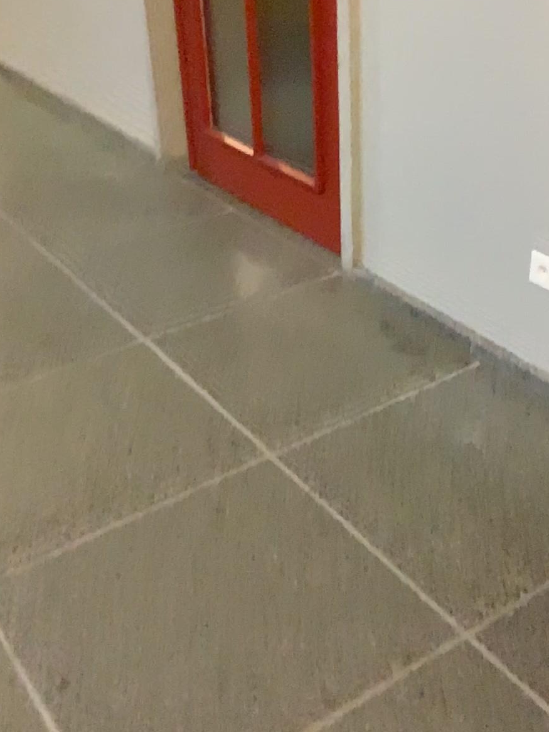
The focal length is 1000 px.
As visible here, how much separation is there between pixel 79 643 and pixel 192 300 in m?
1.35

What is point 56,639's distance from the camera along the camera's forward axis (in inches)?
76.2

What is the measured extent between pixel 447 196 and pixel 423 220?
14 centimetres

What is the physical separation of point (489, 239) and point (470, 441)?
53 cm

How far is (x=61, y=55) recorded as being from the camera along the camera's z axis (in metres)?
4.74

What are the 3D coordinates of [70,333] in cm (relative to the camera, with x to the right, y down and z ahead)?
(-59, -10, 293)

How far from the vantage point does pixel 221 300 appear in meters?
3.05

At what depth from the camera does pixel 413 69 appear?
8.33 feet

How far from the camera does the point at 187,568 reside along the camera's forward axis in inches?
81.9

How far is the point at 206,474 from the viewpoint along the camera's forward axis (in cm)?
234

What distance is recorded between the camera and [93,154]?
4.28 m

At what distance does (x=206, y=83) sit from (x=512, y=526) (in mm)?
2320

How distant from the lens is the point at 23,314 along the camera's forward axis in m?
3.04

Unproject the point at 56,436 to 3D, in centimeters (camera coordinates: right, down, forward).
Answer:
(-53, 17, 249)

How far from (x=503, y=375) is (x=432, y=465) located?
1.36 ft

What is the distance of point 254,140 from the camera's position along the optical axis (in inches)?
153

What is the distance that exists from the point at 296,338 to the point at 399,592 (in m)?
1.02

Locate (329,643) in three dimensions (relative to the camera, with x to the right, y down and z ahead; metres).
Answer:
(0.10, 0.51, 1.89)
